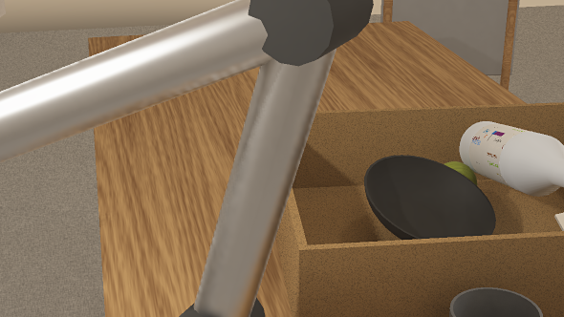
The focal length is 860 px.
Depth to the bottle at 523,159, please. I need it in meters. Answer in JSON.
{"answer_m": 1.01}
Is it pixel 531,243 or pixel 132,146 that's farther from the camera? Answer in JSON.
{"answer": "pixel 132,146"}
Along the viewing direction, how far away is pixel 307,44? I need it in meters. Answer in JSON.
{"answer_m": 0.59}
